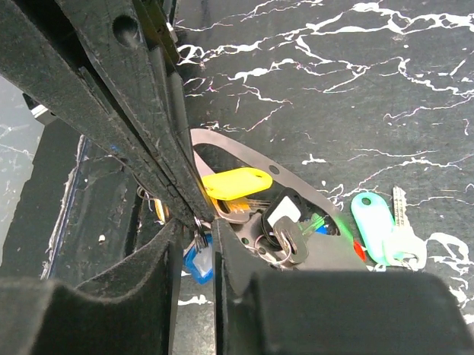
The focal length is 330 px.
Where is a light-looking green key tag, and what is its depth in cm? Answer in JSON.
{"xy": [370, 210], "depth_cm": 21.1}
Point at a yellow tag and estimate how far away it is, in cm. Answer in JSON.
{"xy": [233, 184], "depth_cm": 16.9}
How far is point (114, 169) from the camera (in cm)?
28.9
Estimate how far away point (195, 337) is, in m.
0.210
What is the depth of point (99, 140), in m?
0.116
